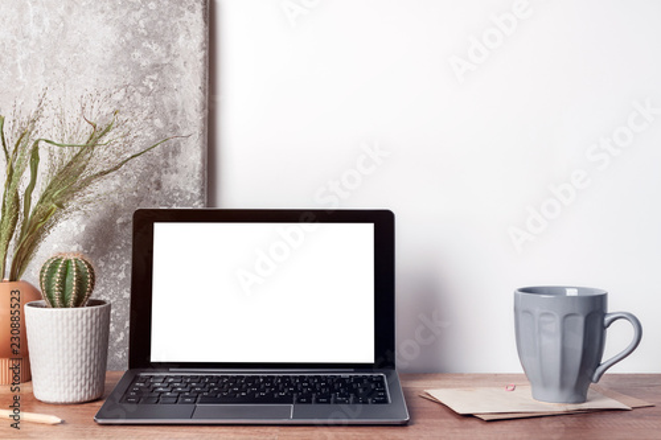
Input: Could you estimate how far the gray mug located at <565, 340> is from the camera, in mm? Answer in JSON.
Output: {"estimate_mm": 982}
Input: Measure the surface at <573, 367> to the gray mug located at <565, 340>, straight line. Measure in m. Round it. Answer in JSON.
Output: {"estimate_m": 0.03}
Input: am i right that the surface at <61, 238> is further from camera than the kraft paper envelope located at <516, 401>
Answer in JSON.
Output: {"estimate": true}
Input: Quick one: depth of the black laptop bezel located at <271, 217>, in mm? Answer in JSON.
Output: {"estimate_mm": 1090}
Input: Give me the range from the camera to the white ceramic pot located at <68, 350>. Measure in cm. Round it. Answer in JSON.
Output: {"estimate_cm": 100}
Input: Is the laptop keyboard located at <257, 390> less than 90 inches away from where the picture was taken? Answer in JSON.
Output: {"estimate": true}
